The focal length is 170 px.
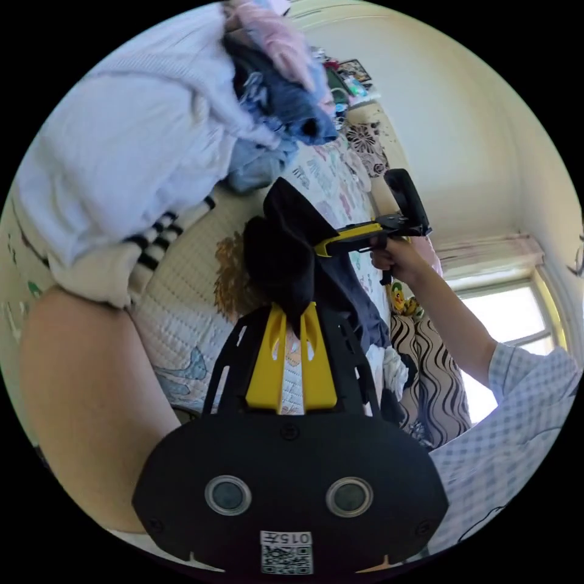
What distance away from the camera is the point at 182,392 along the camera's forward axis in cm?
11.1

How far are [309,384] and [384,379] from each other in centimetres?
90.3

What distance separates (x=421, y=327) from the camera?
3.602 feet

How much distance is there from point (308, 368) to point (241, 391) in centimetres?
3.1

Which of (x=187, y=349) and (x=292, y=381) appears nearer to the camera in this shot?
(x=187, y=349)

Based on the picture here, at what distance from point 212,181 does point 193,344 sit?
123 mm

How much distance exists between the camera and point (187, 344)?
0.391 feet

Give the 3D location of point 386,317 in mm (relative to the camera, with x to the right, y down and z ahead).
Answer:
(580, 122, 990)

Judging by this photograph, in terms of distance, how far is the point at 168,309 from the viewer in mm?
107

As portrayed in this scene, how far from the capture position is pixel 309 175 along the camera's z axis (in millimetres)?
360

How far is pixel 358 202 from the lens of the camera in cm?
90.3

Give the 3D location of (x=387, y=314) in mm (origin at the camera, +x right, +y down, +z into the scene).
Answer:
(634, 110, 1066)

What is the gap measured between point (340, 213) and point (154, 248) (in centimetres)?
54.8

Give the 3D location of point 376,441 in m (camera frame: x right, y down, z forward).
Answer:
(0.027, 0.047, 0.040)

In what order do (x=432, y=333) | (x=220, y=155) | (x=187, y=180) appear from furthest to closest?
(x=432, y=333) → (x=220, y=155) → (x=187, y=180)

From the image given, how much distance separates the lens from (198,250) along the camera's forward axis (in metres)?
0.129

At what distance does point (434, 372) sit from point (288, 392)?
1184mm

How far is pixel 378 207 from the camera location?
1616 millimetres

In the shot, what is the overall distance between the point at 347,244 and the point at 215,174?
17.4 cm

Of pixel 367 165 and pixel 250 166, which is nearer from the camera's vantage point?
pixel 250 166

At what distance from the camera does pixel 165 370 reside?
102 mm

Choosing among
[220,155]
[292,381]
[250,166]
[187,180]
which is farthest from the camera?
[292,381]

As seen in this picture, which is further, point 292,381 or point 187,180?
point 292,381
